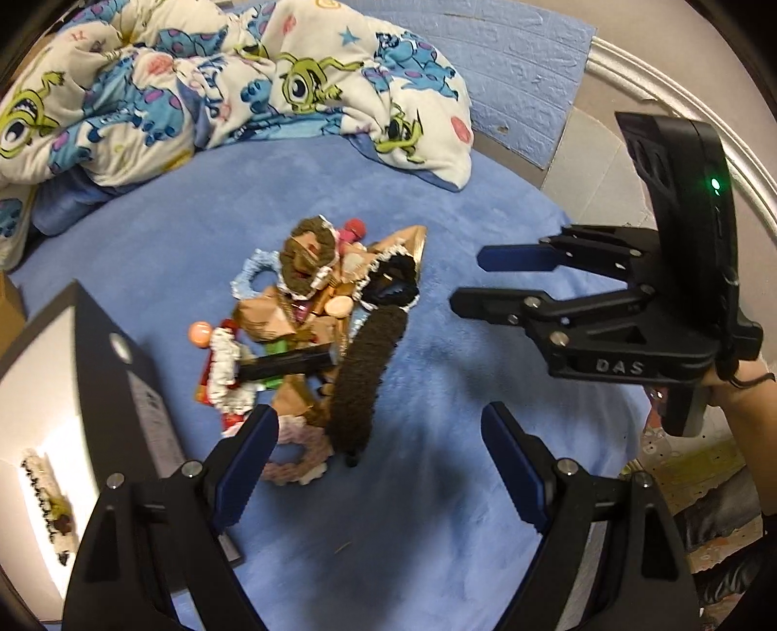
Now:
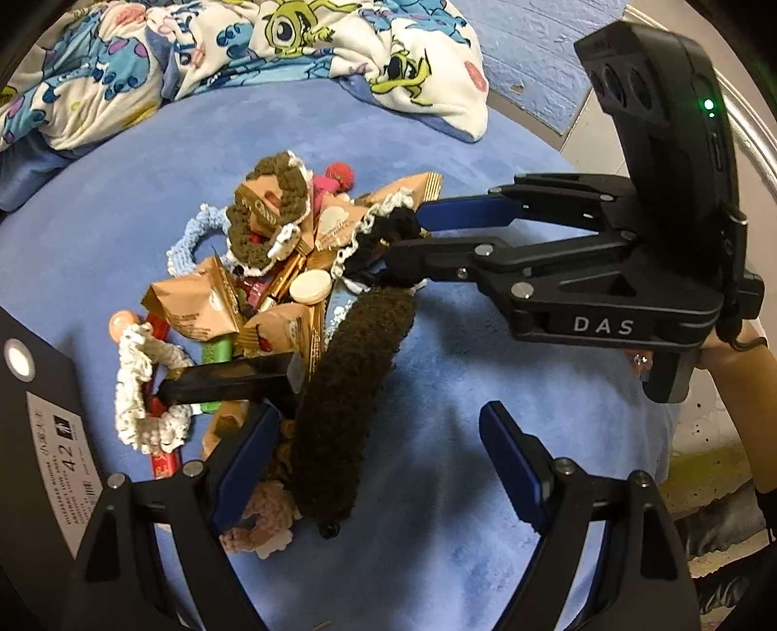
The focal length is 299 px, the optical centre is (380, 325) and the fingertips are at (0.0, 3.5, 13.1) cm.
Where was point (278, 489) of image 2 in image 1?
[320, 432]
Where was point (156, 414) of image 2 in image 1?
[232, 388]
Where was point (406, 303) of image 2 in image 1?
[400, 315]
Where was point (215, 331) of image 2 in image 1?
[279, 333]
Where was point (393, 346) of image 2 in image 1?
[392, 341]
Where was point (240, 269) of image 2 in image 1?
[289, 295]
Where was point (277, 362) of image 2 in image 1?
[321, 349]
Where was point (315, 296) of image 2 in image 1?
[343, 312]
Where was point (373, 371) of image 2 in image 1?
[380, 358]
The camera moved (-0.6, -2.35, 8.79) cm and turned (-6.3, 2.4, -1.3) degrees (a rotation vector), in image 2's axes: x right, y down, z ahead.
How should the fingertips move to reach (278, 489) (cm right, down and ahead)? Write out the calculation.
Same point in image 1: (320, 432)
Lens distortion: too large to triangulate
Depth by eye ≈ 11.5 cm
Right of the camera ≈ -4.6 cm
Down from the camera ≈ 7.5 cm
Offset = (right, down, depth) − fingertips = (-4.6, 7.5, 11.5) − (0.0, 3.5, 13.1) = (-4.6, 4.0, -1.6) cm
Is that point where the fingertips would close? no
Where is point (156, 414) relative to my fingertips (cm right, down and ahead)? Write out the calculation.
Same point in image 1: (232, 388)
Lens distortion: too large to triangulate
Depth by eye ≈ 12.4 cm
Right of the camera ≈ -12.2 cm
Down from the camera ≈ 4.9 cm
Offset = (right, down, depth) − fingertips = (-12.2, 4.9, 12.4) − (0.0, 3.5, 13.1) = (-12.2, 1.4, -0.7) cm
Is that point where the fingertips would close? no
